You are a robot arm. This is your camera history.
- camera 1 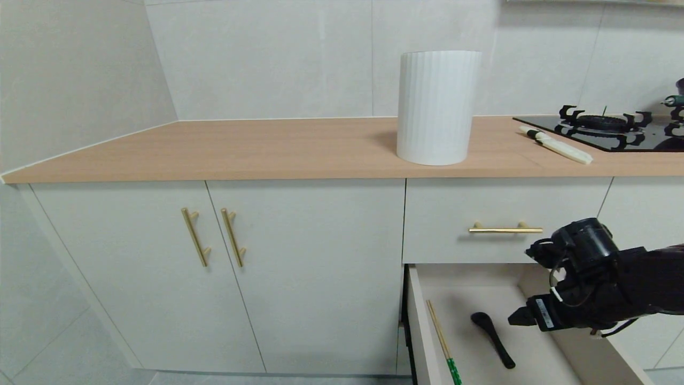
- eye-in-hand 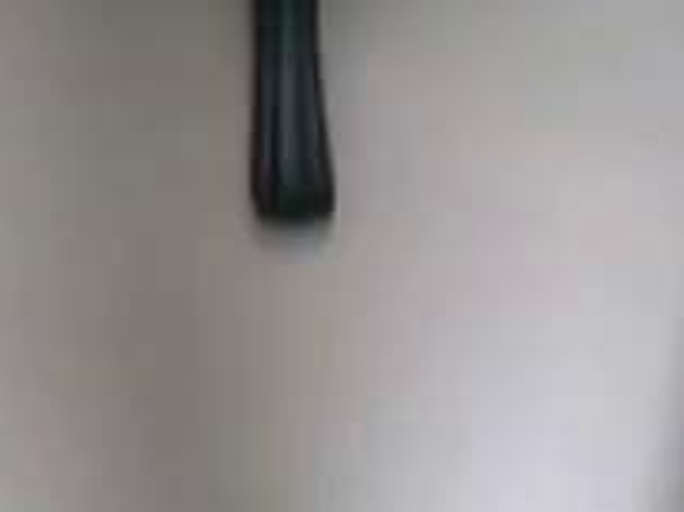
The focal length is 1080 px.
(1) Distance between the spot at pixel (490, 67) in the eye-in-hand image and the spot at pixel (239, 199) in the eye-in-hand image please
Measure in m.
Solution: Approx. 0.075 metres
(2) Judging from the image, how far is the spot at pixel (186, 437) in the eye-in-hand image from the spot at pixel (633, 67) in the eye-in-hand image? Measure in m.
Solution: Approx. 0.158 metres
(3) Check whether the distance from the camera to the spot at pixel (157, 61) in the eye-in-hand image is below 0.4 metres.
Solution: Yes
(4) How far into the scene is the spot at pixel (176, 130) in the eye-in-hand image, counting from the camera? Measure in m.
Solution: Approx. 0.291 metres
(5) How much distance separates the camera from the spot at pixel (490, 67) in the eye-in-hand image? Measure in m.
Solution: Approx. 0.292 metres
